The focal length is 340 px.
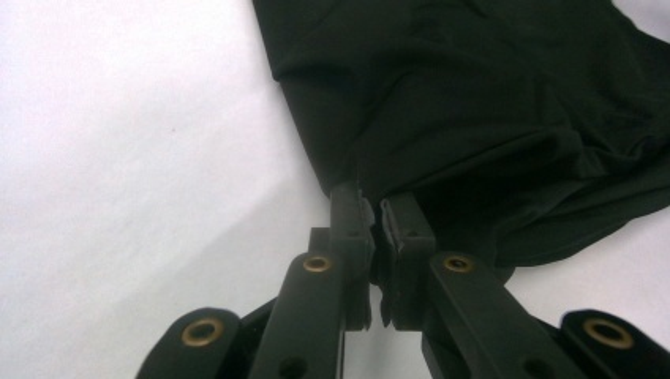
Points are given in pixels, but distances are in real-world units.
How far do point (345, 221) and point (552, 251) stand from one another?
91 millimetres

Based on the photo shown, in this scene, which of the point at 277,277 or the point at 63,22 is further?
the point at 63,22

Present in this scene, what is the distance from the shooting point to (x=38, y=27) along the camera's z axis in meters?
0.152

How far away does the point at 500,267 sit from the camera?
121 millimetres

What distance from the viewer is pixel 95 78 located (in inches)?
5.69

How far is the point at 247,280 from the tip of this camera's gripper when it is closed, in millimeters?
46

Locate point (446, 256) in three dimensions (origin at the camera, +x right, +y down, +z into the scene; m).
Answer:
(0.024, 0.014, 0.074)

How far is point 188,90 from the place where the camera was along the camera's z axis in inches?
5.90

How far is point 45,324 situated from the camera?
100mm

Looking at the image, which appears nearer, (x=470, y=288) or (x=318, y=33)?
(x=470, y=288)

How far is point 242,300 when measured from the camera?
0.112 m

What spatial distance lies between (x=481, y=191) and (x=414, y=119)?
0.040 m

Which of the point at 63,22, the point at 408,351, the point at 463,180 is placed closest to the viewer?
the point at 408,351

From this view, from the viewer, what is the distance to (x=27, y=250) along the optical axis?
0.356 ft

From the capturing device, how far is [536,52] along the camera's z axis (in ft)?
0.685

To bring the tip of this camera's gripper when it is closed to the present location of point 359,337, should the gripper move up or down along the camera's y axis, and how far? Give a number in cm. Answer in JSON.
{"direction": "down", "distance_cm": 4.2}

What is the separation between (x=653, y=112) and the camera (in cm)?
19.4

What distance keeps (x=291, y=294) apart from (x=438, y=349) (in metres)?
0.034

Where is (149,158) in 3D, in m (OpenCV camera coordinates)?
(-0.072, -0.012, 0.131)

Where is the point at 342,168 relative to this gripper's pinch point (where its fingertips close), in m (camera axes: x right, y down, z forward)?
(-0.007, -0.015, 0.007)

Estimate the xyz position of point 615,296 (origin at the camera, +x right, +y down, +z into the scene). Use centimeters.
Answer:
(11.3, 4.3, 13.7)

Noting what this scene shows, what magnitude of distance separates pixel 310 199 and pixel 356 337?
51mm

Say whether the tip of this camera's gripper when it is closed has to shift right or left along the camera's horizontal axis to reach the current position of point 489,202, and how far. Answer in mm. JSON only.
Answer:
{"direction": "right", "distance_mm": 52}

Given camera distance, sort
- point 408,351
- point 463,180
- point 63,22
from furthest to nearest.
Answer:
point 63,22 > point 463,180 > point 408,351

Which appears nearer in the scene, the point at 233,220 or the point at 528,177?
the point at 233,220

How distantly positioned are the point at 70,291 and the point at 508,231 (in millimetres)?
149

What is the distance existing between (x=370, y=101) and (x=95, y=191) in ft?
0.362
